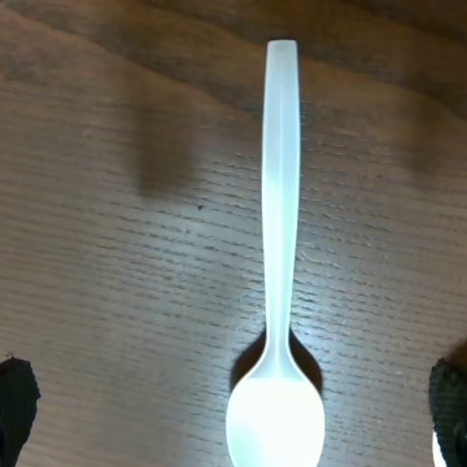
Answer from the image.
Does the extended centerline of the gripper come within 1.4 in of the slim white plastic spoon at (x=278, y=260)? yep
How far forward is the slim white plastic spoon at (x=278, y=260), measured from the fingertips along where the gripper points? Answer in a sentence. The approach-axis offset between the TCP and the slim white plastic spoon at (x=278, y=260) is 5.4 cm.
